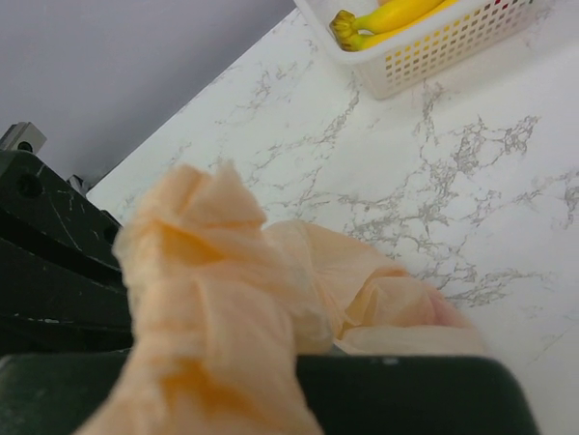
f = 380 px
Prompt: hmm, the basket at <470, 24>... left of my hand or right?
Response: Right, that's it.

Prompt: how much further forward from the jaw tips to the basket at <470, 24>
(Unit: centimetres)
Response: Approx. 33.6 centimetres.

